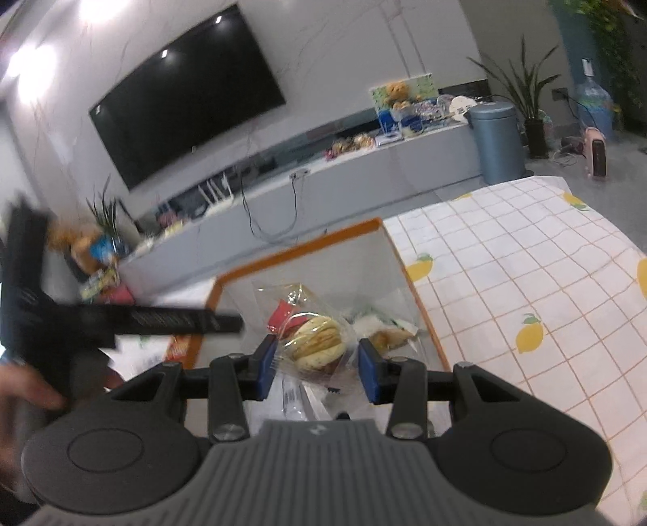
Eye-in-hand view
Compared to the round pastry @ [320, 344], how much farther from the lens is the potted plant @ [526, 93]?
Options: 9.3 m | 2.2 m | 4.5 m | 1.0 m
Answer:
1.0 m
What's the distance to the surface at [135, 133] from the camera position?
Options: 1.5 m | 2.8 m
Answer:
1.5 m
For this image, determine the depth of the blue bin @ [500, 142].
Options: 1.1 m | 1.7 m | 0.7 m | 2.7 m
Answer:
1.1 m
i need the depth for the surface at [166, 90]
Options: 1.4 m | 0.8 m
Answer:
1.4 m
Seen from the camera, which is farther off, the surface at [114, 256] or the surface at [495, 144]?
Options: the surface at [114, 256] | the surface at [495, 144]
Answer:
the surface at [114, 256]
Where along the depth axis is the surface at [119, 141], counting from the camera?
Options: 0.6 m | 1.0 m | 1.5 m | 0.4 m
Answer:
1.5 m
